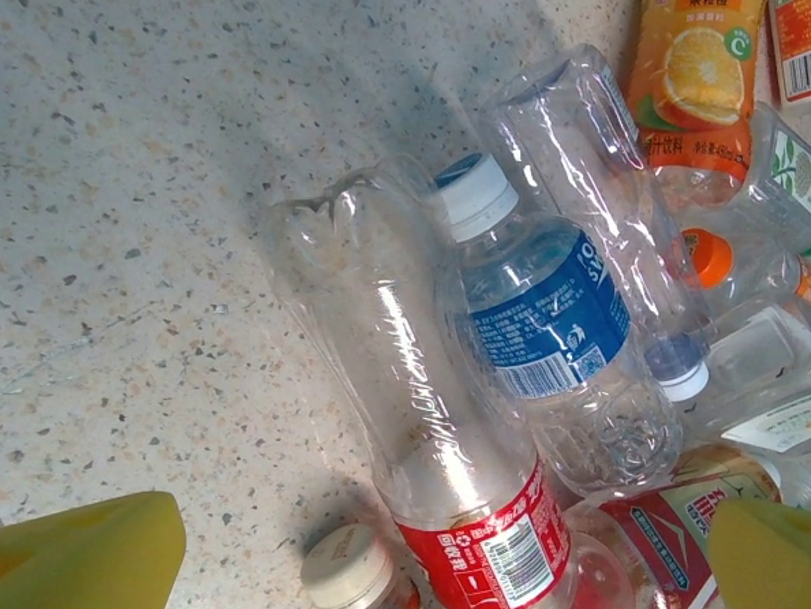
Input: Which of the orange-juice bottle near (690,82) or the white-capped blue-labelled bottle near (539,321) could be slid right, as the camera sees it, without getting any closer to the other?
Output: the orange-juice bottle
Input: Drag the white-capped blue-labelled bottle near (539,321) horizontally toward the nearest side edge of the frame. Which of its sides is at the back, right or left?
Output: left
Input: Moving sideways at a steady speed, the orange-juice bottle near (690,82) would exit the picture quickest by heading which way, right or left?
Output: right
